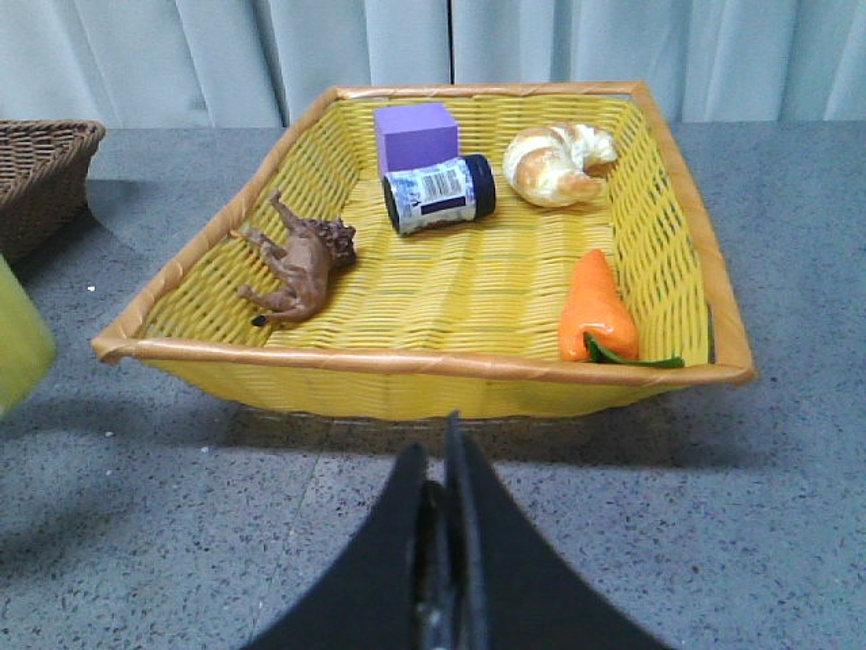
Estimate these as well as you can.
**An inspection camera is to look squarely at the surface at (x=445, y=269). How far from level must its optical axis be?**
88°

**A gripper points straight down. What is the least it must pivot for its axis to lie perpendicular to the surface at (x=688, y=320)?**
63°

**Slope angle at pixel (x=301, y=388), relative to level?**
63°

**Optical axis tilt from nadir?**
54°

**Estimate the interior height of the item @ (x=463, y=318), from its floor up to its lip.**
0.070 m

